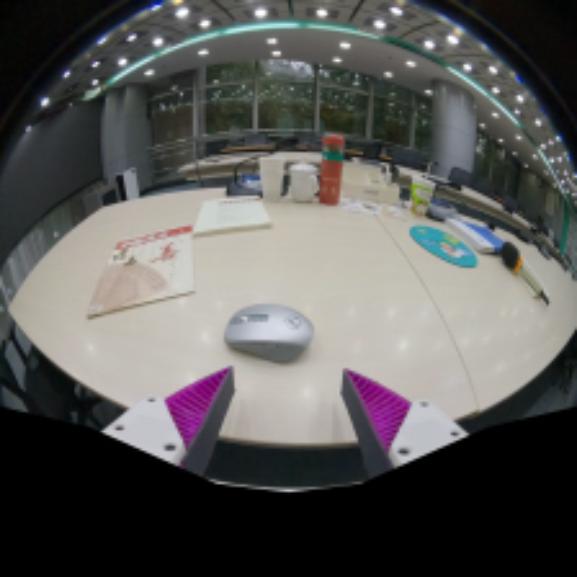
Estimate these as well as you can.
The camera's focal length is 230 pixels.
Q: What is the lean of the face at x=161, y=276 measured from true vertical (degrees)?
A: 89 degrees.
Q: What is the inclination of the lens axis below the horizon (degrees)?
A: 39 degrees.
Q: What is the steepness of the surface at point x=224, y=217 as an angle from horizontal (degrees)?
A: 1 degree.
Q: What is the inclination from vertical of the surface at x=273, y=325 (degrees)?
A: 83 degrees.
